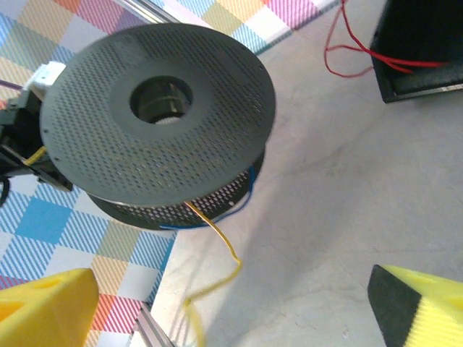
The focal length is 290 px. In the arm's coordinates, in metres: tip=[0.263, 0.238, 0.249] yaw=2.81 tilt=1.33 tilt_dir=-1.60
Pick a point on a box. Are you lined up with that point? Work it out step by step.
Box: pixel (427, 50)
Spot straight below the gripper: right of the image
Error right in the image ~ 0.100 m (measured parallel to the ground, though from here the point appears left of the landing spot)
Error up in the image ~ 0.301 m
Image right, in the arm's axes = (cos(yaw), sin(yaw)) = (cos(2.81), sin(2.81)) = (-0.946, 0.326)
Image up, in the arm's axes = (-sin(yaw), cos(yaw)) = (-0.326, -0.946)
Move = error right * image right + error up * image up = 0.100 * (-0.946, 0.326) + 0.301 * (-0.326, -0.946) = (-0.193, -0.252) m
New position = tip + move = (0.263, 0.238) + (-0.193, -0.252) = (0.070, -0.014) m
Length of the move = sqrt((-0.193)**2 + (-0.252)**2) = 0.317 m
Lined up (within 0.02 m)? 0.317 >= 0.02, so no
